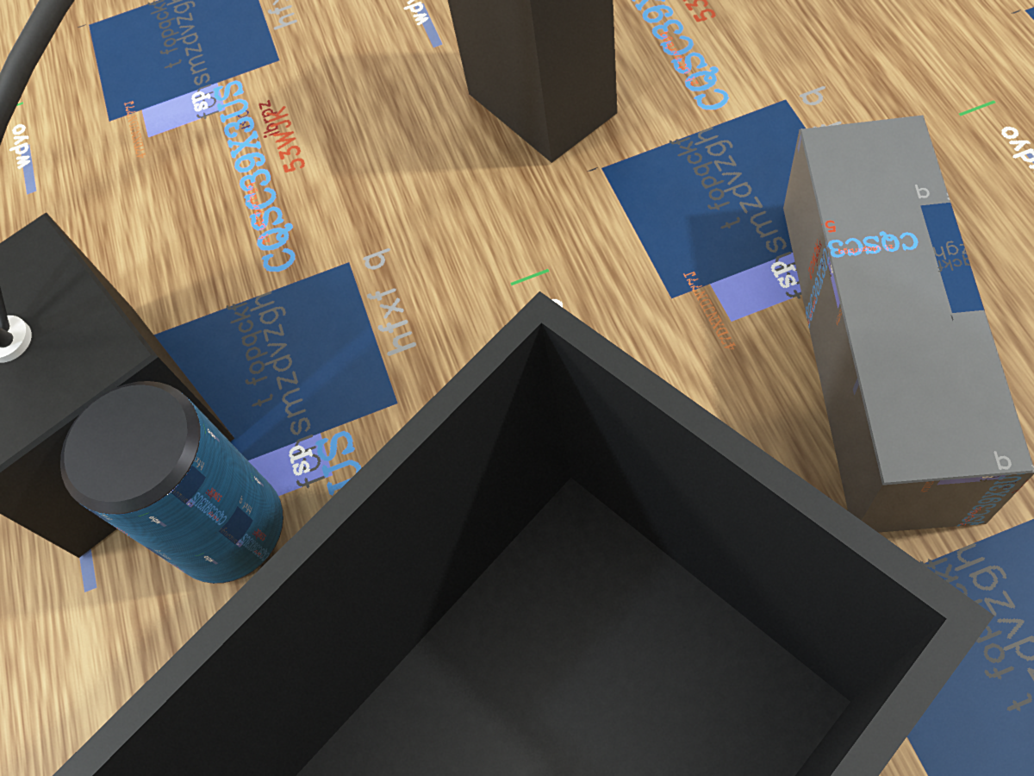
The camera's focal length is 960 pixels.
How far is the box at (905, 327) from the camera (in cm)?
51.5
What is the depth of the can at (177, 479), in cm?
45.2
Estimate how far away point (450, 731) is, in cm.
47.6
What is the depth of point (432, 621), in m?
0.494
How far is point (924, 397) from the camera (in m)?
0.451
